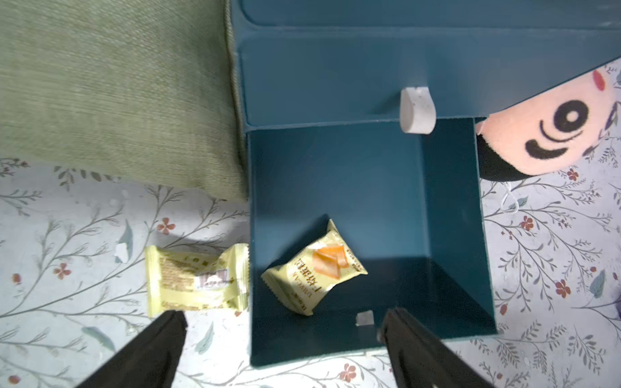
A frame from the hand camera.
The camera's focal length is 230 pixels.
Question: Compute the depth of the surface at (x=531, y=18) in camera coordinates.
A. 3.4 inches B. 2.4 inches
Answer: A

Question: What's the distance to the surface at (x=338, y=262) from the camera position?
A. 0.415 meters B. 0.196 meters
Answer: B

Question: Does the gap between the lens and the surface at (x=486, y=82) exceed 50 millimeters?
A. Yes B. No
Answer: A

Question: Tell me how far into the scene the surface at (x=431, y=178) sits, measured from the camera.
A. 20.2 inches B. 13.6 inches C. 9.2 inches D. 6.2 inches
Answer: C

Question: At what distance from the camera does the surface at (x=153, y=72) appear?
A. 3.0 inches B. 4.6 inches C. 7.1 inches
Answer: B

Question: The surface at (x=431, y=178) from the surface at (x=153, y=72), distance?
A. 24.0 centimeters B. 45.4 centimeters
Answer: A

